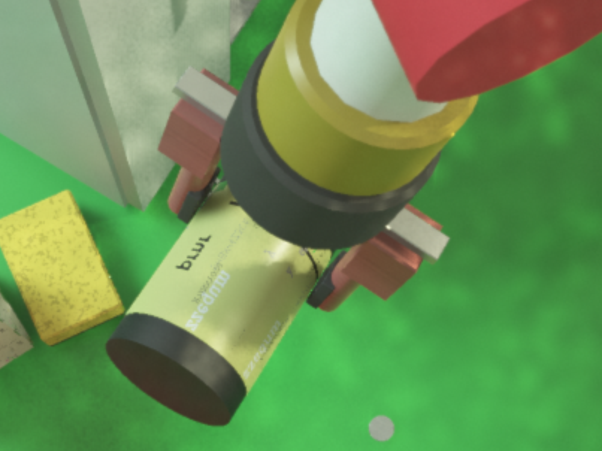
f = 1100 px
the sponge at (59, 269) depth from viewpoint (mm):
793
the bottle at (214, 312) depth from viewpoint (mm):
493
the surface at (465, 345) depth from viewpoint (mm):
835
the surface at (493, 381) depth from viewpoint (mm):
829
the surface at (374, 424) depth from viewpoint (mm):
814
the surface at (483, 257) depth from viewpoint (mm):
852
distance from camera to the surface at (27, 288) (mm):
788
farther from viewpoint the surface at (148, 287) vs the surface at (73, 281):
surface at (73, 281)
